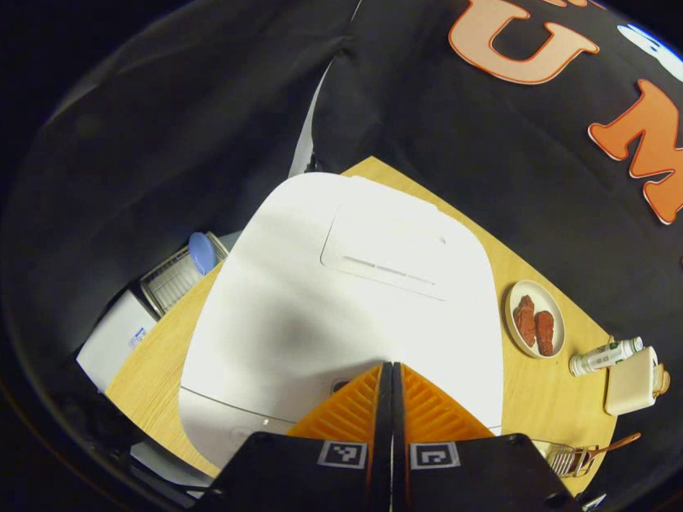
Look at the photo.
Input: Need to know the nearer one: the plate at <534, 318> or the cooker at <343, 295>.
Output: The cooker is in front.
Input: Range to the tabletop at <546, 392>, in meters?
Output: 0.342 meters, roughly.
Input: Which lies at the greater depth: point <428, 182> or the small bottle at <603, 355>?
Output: Farther: point <428, 182>
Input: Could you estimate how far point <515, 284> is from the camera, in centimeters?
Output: 51.6 centimeters from the camera.
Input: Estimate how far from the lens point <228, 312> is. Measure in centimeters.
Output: It's roughly 14.1 centimeters from the lens.
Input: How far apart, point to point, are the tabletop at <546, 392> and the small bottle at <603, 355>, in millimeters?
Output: Roughly 168 millimeters in a straight line.
